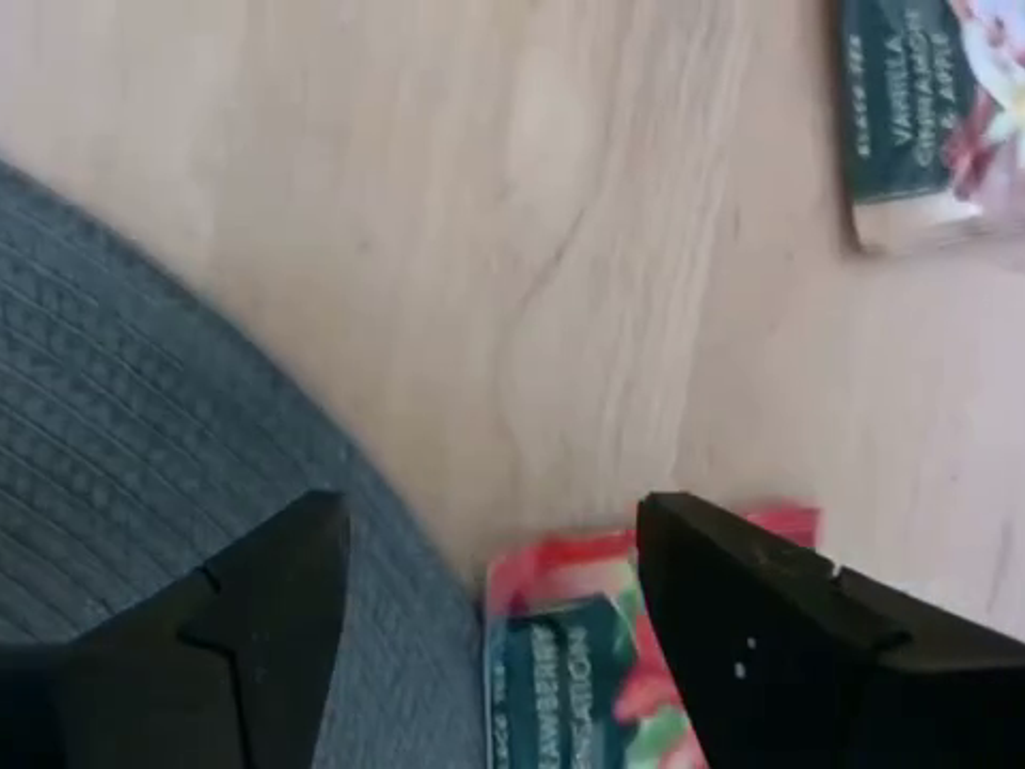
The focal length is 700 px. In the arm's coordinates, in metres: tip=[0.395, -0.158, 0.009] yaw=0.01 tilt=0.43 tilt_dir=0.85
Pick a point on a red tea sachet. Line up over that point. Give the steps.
Red tea sachet: pixel (637, 663)
Spot straight below the gripper: (472, 495)
Gap right in the picture ≈ 0.033 m
Gap up in the picture ≈ -0.033 m
Picture right, in the arm's axes = (cos(yaw), sin(yaw)) = (cos(0.01), sin(0.01)) = (1.000, 0.010)
Picture up, in the arm's axes = (-sin(yaw), cos(yaw)) = (-0.010, 1.000)
Move = gap right × picture right + gap up × picture up = 0.033 × (1.000, 0.010) + (-0.033) × (-0.010, 1.000) = (0.033, -0.033) m
Goal = tip + move = (0.395, -0.158) + (0.033, -0.033) = (0.428, -0.191) m
Length of the move = √(0.033² + (-0.033)²) = 0.047 m
Lined up to begin with (within 0.02 m)? 0.047 ≥ 0.02, so no
